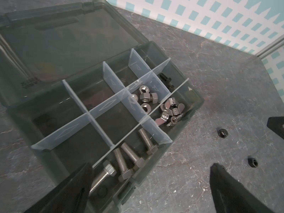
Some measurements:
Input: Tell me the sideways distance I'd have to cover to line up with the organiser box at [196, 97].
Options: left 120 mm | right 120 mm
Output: right 120 mm
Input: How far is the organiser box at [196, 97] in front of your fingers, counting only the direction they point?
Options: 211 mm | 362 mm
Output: 211 mm
